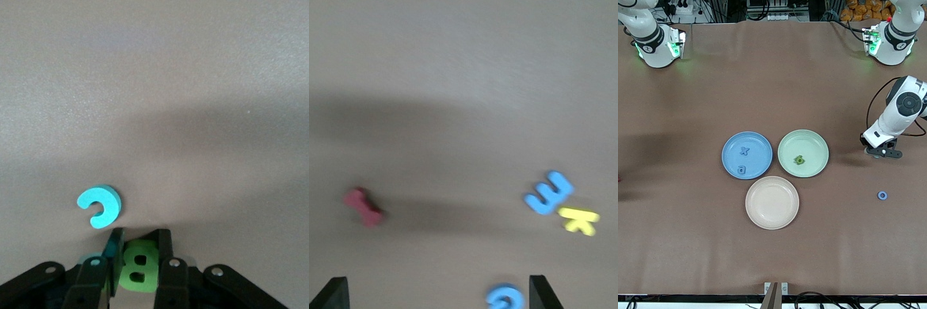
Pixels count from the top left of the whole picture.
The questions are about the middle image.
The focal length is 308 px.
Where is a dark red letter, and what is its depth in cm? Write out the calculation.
Location: (364, 207)
Opposite edges: (350, 190), (380, 223)
Apparent span = √((380 − 350)² + (223 − 190)²) = 45 px
True span ≈ 3.5 cm
Distance from the camera = focal length × true span / apparent span = 308 × 3.5 / 45 = 24.0 cm
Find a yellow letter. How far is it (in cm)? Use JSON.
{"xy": [578, 220], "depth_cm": 25.1}
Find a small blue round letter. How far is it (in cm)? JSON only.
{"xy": [505, 301], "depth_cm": 26.6}
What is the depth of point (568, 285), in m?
0.275
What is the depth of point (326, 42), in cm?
22.1
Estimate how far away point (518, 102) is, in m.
0.241
